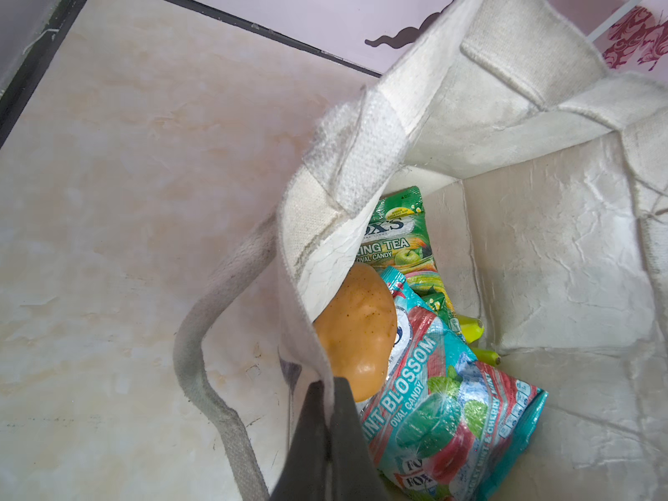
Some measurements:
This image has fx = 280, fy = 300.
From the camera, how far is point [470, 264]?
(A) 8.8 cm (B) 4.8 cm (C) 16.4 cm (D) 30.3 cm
(D) 30.3 cm
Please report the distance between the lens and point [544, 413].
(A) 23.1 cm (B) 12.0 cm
(A) 23.1 cm
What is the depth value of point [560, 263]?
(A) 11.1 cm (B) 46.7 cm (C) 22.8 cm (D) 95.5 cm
(C) 22.8 cm
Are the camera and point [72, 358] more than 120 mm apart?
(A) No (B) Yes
(B) Yes
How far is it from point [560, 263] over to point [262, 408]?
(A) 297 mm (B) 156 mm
(A) 297 mm
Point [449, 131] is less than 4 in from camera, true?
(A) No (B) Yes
(A) No
